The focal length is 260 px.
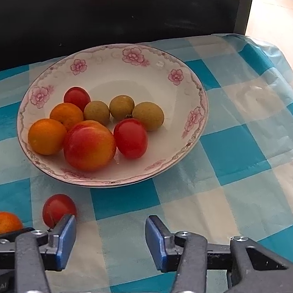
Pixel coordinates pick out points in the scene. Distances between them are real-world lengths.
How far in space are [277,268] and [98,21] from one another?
33.1 centimetres

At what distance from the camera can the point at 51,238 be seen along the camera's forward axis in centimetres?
9.1

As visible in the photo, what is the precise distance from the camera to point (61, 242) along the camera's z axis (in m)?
0.091

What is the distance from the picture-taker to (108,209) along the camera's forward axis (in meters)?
0.213

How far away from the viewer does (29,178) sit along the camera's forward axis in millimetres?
229

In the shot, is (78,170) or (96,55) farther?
(96,55)

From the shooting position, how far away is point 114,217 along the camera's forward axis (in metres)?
0.209

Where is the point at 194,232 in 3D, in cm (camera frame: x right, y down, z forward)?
(4.0, 6.8, 20.1)

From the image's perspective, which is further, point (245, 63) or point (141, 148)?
point (245, 63)

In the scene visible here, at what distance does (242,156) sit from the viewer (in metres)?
0.238

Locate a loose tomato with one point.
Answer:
[58, 208]

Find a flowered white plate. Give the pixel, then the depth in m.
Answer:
(181, 81), 0.265 m

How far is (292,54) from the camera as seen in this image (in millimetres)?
864

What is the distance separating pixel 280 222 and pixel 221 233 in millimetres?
56

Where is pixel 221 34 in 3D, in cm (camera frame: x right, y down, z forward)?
(11.3, -16.3, 34.8)

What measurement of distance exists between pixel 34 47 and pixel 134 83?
161mm

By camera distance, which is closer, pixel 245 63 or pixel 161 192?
pixel 161 192

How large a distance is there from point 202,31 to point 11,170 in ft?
1.017

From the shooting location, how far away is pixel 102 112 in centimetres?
24.0
